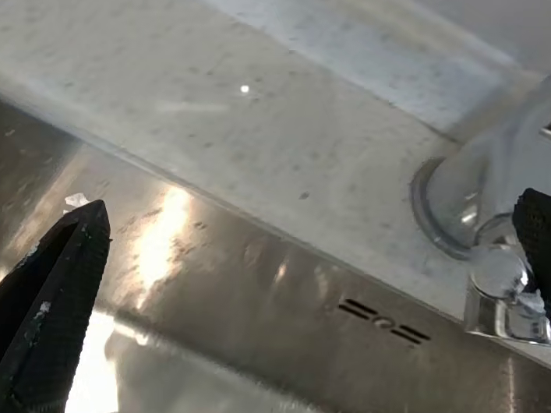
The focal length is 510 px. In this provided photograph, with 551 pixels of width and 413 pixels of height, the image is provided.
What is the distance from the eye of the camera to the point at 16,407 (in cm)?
7.0

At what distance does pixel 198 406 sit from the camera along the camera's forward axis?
351mm

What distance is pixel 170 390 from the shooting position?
351 millimetres

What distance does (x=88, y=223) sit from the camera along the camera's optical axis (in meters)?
0.103

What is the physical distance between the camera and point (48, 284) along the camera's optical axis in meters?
0.086

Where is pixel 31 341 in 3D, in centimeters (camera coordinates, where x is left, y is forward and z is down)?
(3.7, 7.6, 2.1)

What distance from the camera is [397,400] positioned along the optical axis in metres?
0.305

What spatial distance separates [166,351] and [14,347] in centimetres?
30.4

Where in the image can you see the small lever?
(498,300)

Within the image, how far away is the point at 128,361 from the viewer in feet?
1.154

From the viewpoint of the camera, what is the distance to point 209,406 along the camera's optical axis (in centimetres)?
35.3

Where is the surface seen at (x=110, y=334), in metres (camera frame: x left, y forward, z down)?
(0.119, 0.357, 0.092)
